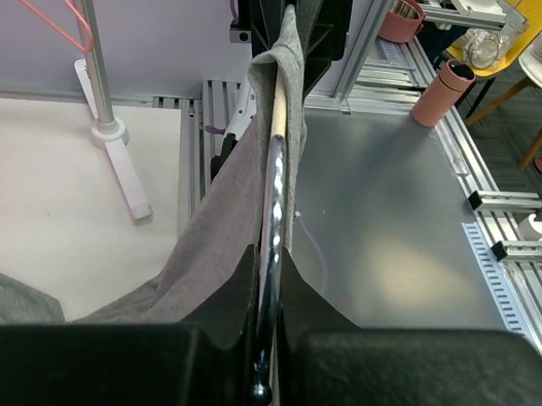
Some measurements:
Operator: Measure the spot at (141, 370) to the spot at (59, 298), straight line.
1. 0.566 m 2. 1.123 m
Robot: 1. 0.566 m
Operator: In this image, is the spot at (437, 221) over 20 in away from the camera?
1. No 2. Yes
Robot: 2. Yes
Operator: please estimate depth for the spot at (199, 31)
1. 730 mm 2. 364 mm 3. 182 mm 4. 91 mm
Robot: 1. 730 mm
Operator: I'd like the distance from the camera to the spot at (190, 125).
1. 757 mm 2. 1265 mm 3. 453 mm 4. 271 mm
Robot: 1. 757 mm
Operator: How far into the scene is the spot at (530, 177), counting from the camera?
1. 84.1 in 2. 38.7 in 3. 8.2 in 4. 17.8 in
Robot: 1. 84.1 in
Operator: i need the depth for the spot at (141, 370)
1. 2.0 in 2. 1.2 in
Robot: 2. 1.2 in
